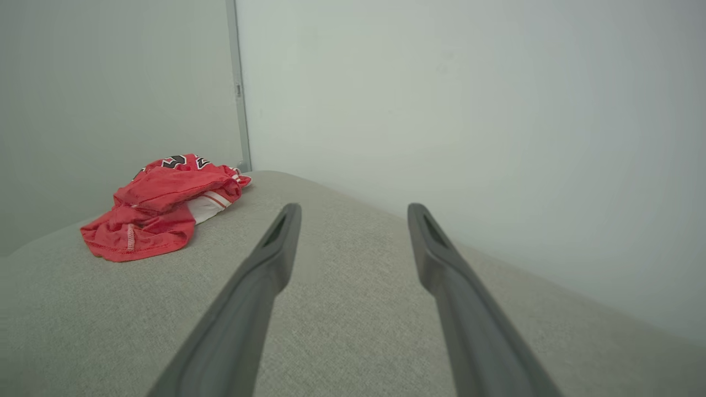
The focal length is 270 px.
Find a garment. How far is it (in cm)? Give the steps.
Pixel: (182, 189)
Edges: (105, 258), (212, 164)
Size in the image = sqrt((212 - 105)^2 + (258 - 164)^2) = 142 px
True size ≈ 21.1 cm
Distance from the camera = focal length * true size / size in the image = 270 * 21.1 / 142 = 40.1 cm
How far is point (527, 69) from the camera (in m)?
0.44
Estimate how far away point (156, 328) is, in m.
0.26
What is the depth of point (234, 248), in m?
0.36
